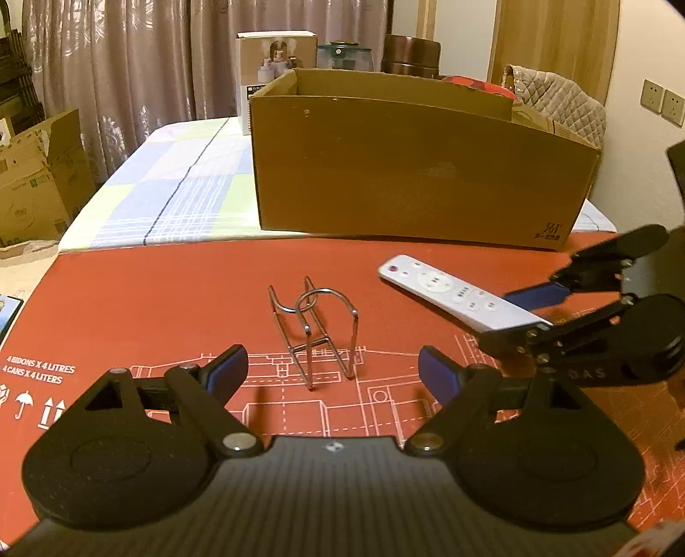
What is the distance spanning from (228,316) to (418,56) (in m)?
0.536

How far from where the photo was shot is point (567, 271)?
0.182 meters

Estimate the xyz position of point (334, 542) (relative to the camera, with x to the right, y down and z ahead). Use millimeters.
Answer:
(0, 41, 35)

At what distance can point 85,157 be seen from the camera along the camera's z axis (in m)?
0.850

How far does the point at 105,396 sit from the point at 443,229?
28.9 cm

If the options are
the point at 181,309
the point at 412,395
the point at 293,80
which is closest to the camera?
the point at 412,395

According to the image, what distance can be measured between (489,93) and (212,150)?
0.434 meters

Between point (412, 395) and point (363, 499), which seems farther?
point (412, 395)

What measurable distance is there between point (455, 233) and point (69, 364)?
0.354m

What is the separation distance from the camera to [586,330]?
124 mm

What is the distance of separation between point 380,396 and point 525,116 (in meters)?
0.407

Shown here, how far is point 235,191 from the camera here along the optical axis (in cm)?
35.8

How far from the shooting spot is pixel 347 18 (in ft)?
3.558

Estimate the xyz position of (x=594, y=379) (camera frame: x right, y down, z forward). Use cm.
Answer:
(12.4, 5.1, 10.7)

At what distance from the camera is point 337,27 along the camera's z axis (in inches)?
42.99

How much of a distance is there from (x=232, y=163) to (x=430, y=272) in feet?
1.056

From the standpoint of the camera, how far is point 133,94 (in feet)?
3.659

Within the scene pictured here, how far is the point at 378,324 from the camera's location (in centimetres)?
22.3

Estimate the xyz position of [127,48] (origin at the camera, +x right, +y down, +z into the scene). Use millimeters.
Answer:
(-941, -1016, 949)

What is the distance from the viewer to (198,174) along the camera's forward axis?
1.292 feet

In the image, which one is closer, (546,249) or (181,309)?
(181,309)

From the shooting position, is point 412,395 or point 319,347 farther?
point 319,347

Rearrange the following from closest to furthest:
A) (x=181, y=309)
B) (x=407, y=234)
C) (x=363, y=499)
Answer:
(x=363, y=499) → (x=181, y=309) → (x=407, y=234)
